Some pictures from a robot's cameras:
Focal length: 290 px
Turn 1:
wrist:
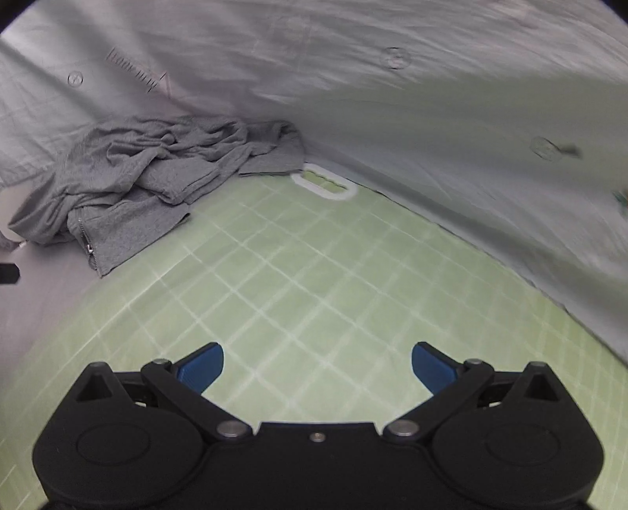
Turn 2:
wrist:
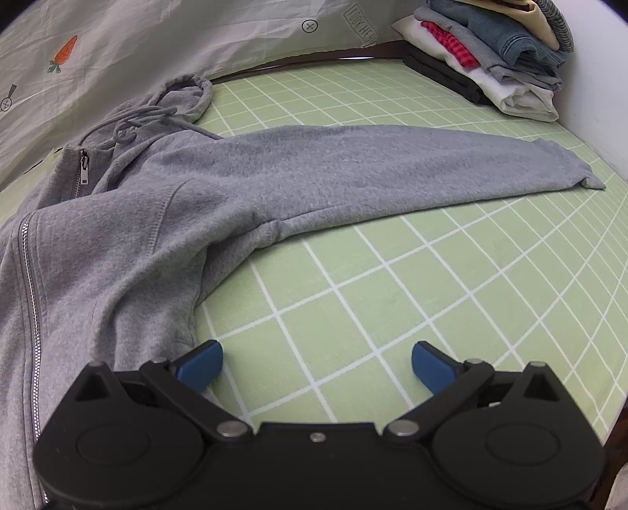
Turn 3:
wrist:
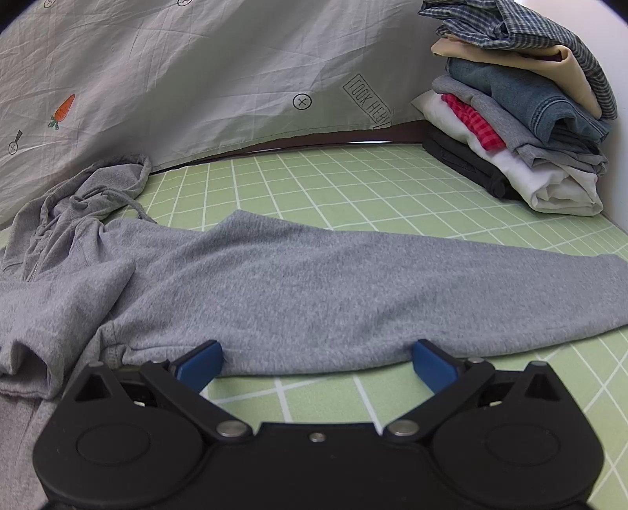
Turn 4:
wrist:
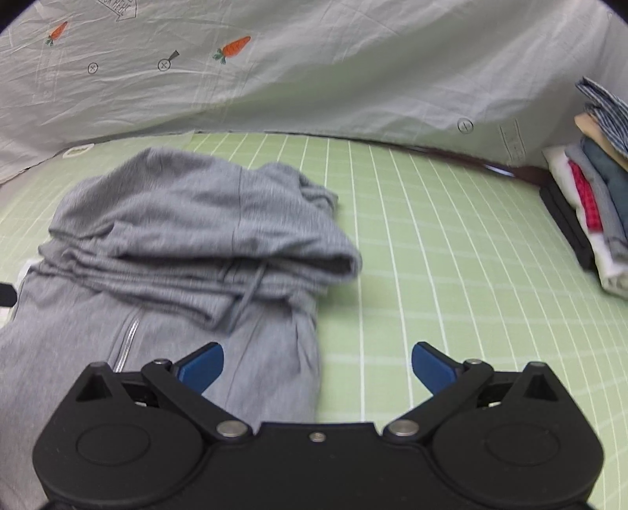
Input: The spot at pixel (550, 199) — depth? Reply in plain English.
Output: It's about 18.0 inches away.
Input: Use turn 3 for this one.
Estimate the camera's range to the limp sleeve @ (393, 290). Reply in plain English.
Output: The camera is 7.4 inches from the limp sleeve @ (393, 290).
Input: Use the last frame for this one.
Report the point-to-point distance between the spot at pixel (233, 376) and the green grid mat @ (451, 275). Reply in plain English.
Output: That's roughly 9.5 inches.
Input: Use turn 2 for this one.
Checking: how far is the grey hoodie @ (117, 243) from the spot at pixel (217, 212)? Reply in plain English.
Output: roughly 2.9 inches
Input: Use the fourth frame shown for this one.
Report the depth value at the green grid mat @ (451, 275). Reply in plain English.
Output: Roughly 11.8 inches from the viewpoint.
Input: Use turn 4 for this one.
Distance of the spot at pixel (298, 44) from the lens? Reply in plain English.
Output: Somewhere near 15.1 inches.
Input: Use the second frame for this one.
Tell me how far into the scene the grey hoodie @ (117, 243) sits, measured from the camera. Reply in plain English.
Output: Somewhere near 6.4 inches.
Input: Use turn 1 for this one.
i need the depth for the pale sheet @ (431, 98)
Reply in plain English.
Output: About 11.8 inches from the camera.
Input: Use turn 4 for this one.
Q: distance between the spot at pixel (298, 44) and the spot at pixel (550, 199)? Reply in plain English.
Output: About 22.4 inches.
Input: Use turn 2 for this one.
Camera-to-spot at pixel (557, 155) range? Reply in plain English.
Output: Estimated at 12.2 inches.
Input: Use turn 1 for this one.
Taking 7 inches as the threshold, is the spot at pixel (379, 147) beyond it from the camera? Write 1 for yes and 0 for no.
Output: 1
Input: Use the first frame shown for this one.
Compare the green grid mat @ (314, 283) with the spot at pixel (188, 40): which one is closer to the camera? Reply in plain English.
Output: Pretty sure it's the green grid mat @ (314, 283).
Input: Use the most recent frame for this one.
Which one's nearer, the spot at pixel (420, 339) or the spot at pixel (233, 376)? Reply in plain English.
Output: That's the spot at pixel (233, 376).
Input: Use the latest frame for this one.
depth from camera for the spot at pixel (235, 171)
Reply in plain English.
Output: Roughly 10.4 inches.
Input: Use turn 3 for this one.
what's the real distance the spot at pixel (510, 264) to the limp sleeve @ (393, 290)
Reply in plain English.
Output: Around 4.8 inches, point to point.
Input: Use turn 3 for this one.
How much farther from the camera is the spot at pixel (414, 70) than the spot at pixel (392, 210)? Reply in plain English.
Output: Roughly 5.0 inches farther from the camera.
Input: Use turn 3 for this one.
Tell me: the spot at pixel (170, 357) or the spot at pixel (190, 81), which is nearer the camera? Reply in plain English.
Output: Pretty sure it's the spot at pixel (170, 357).
